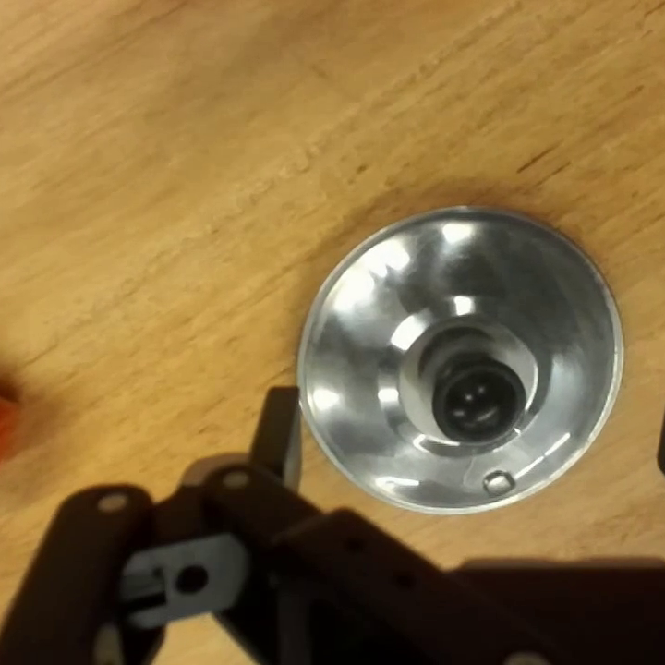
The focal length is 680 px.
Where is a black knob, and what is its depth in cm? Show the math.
Location: (479, 395)
Endpoints: (433, 399), (525, 399)
Apparent span = 525 - 433 = 92 px
Physical span ≈ 2.4 cm
Depth = focal length * physical span / apparent span = 680 * 2.4 / 92 = 17.7 cm
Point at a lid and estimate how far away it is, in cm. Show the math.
Location: (459, 356)
Endpoints: (298, 360), (622, 360)
Apparent span = 622 - 298 = 324 px
Physical span ≈ 9.5 cm
Depth = focal length * physical span / apparent span = 680 * 9.5 / 324 = 19.9 cm
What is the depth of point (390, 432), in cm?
20.0
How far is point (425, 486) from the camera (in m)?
0.207
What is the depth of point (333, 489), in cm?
21.8
